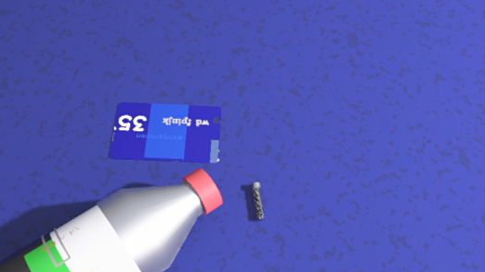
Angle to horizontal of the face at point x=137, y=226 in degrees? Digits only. 16
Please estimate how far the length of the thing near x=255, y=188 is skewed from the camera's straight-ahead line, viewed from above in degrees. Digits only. 12
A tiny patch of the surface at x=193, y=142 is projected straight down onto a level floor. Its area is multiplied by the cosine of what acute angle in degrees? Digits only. 0
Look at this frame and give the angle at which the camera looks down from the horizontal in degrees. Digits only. 58
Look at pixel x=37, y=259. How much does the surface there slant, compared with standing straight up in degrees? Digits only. 75
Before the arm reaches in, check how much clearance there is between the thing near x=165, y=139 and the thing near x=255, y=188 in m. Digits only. 0.033
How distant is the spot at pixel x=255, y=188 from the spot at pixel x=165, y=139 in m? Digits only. 0.084
